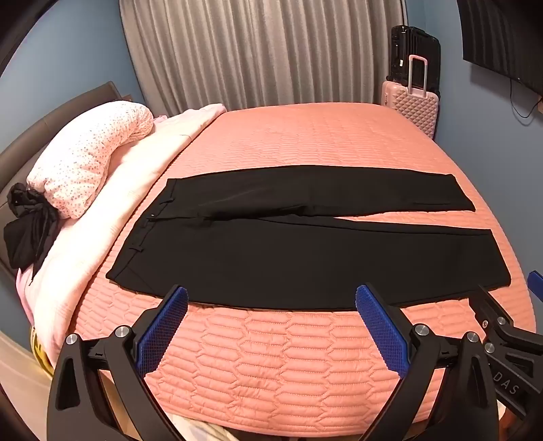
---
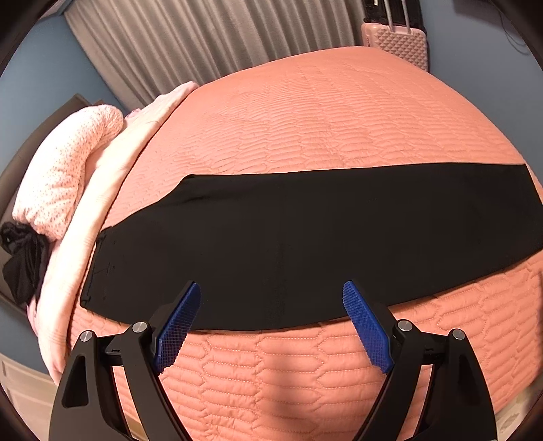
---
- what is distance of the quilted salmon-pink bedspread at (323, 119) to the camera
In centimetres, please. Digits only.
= 40.1
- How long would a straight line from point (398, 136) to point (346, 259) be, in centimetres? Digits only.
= 26.7
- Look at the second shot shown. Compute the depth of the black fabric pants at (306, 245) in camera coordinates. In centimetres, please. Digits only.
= 24.4
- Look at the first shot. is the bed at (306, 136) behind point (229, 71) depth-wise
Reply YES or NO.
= NO.
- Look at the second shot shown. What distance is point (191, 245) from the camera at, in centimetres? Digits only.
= 29.8
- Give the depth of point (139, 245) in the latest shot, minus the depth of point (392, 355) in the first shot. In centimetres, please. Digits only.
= 27.0
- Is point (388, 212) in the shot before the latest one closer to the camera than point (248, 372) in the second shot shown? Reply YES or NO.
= NO.
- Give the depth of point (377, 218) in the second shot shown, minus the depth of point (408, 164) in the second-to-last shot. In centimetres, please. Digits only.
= -32.8
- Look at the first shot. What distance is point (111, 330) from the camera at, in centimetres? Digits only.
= 30.7
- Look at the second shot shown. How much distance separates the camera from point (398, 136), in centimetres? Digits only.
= 30.8
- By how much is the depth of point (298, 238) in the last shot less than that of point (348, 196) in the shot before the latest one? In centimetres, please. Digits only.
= 21.9
